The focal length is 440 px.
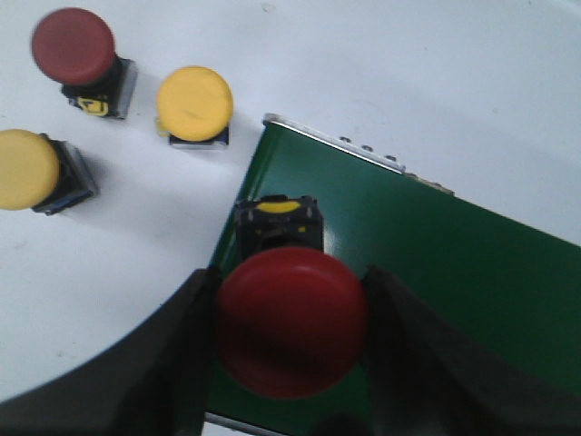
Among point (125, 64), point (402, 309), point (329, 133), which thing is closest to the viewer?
point (402, 309)

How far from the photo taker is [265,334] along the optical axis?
112 mm

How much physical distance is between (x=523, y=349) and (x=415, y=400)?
20.1 centimetres

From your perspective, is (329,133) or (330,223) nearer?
(330,223)

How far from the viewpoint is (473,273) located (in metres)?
0.248

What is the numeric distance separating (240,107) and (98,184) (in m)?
0.105

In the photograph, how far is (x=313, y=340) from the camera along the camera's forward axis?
0.113 metres

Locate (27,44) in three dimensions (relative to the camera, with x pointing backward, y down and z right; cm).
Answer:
(-28.4, -9.7, -16.7)

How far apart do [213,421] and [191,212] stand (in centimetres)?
12.8

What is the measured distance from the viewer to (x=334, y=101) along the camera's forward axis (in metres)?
0.313

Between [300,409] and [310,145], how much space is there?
0.449 ft

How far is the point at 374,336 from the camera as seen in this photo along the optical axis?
0.115 meters

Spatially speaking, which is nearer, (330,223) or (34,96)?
(330,223)

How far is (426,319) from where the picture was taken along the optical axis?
0.307 feet

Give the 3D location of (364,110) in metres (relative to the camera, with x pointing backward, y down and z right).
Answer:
(-0.316, -0.062, 0.052)

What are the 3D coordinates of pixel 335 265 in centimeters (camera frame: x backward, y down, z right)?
(-11.5, 1.8, 1.1)

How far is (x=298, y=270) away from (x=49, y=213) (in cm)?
21.2

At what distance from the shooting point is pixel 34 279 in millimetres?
280

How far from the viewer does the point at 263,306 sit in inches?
4.37

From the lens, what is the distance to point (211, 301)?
0.117 metres

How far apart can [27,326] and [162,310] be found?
23.2 centimetres

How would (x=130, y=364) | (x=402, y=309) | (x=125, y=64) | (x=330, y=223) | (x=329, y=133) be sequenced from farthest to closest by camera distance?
(x=329, y=133), (x=125, y=64), (x=330, y=223), (x=402, y=309), (x=130, y=364)
